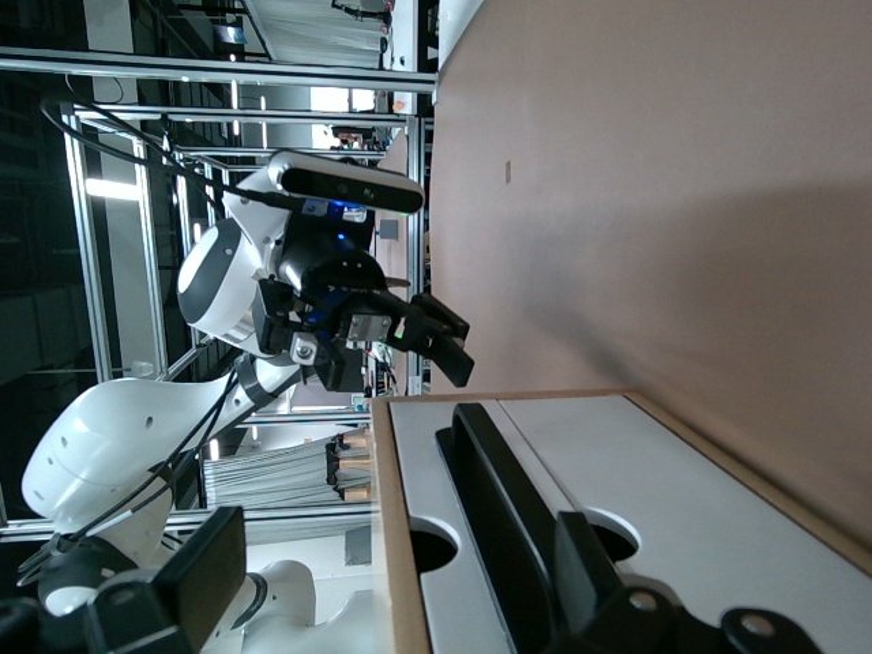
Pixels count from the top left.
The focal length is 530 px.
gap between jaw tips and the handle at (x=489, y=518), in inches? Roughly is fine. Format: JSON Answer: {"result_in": 3}
